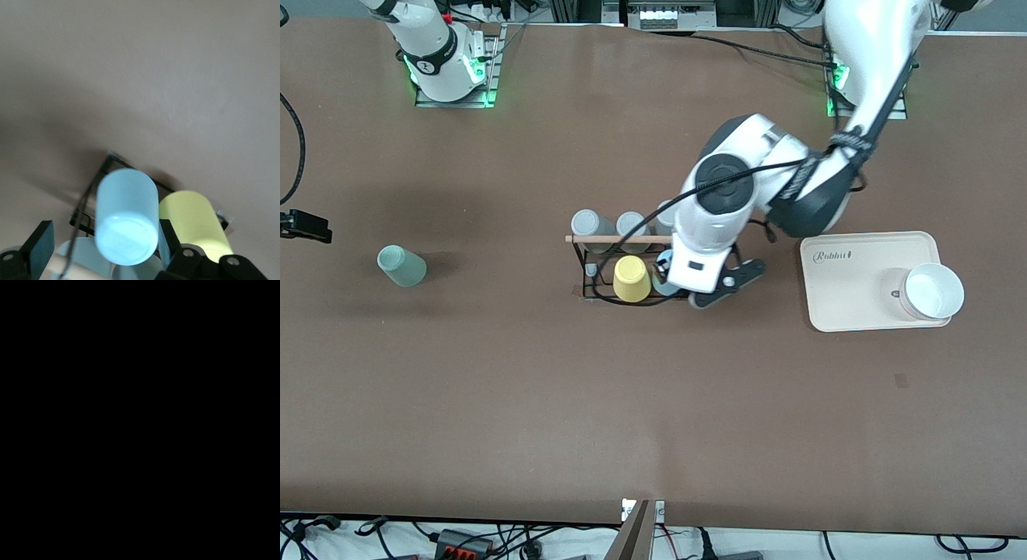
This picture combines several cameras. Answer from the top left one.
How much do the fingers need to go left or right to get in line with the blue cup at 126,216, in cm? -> right: 1.6 cm
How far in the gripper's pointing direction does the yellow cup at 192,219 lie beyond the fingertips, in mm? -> around 74 mm
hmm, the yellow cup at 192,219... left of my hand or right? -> right
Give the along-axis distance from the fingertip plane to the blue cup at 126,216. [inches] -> around 1.5 in
